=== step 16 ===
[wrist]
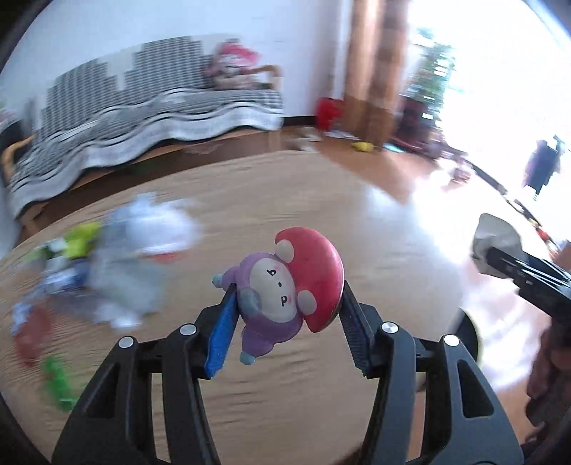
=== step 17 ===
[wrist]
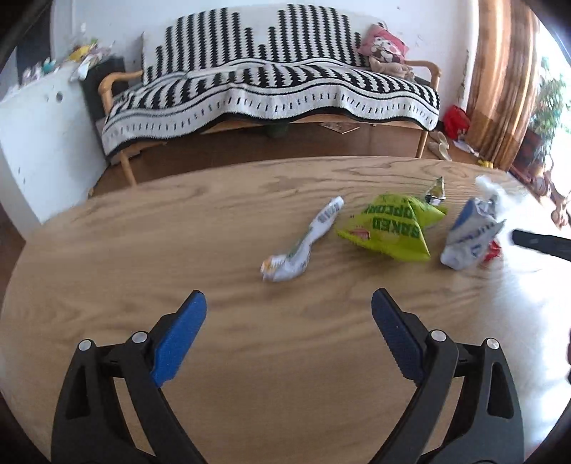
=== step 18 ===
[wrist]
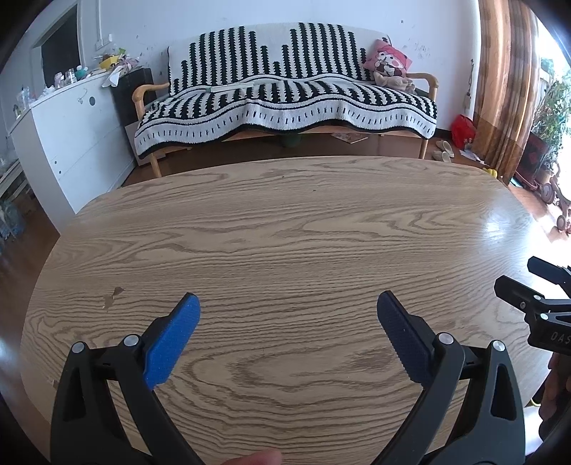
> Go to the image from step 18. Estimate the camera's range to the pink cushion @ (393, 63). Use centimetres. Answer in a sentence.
The z-distance from the camera to the pink cushion @ (393, 63) is 100.7 centimetres.
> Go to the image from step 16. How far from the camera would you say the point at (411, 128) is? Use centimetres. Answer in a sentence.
The picture puts the point at (411, 128) at a depth of 194.5 centimetres.
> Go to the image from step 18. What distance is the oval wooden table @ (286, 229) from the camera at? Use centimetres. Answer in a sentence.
Seen from the camera, the oval wooden table @ (286, 229) lies at a depth of 29.0 centimetres.
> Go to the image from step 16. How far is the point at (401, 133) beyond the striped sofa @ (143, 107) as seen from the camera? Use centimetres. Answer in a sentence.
The distance from the camera to the point at (401, 133) minus the distance to the striped sofa @ (143, 107) comes out to 122.3 centimetres.
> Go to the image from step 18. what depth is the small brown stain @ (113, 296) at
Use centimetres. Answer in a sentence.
The estimated depth of the small brown stain @ (113, 296) from the camera is 21.6 centimetres.
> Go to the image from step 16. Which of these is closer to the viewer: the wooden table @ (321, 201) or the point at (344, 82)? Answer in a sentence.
Looking at the wooden table @ (321, 201) and the point at (344, 82), what sits nearer the lens is the wooden table @ (321, 201).
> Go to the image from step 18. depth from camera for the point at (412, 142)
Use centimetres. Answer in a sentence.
The point at (412, 142) sits 161.0 centimetres from the camera.
